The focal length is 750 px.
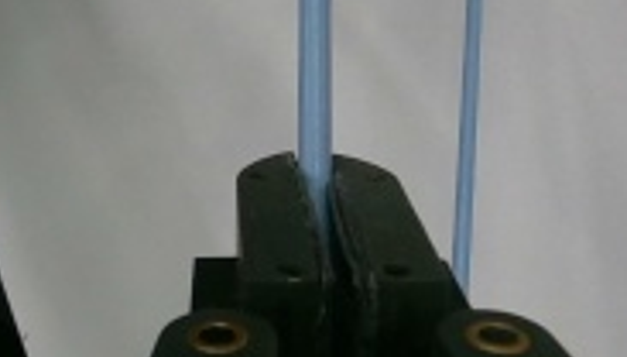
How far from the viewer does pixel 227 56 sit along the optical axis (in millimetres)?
279

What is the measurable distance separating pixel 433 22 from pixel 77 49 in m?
0.139

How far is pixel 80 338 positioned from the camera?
9.56 inches

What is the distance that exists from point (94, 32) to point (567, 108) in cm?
17.9

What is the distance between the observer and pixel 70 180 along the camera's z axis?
0.880 ft

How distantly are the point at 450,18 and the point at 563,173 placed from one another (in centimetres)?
6.9

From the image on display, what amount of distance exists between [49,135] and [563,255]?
0.610ft

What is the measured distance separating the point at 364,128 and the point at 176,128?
2.70 inches

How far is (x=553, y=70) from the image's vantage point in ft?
0.842

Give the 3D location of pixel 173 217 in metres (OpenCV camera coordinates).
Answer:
(-0.049, 0.014, 0.256)

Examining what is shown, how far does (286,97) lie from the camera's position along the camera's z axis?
0.268 m

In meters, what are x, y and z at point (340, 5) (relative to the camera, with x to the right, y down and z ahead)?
(0.010, -0.065, 0.281)

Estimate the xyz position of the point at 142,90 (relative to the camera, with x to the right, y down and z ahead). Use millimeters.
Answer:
(-66, -33, 279)

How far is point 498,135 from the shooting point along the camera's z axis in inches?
9.85

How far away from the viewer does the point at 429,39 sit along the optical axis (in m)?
0.269

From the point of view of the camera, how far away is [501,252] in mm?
235

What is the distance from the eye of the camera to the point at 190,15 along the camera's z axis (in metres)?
0.290

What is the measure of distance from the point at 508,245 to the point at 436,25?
0.084 meters
